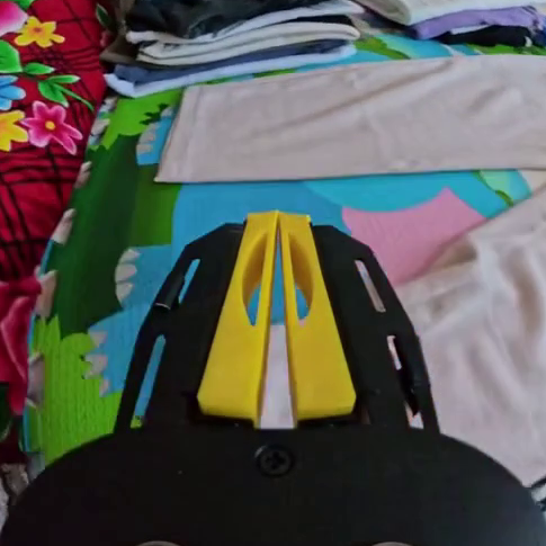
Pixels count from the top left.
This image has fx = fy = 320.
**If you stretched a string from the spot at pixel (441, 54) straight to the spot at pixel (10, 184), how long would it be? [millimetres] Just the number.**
788

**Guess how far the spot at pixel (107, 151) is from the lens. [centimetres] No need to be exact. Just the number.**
40

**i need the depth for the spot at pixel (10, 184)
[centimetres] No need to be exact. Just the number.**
25

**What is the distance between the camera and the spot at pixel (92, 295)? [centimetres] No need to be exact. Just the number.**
30

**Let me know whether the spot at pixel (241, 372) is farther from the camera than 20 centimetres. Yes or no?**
no

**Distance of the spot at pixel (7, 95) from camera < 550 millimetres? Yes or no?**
yes

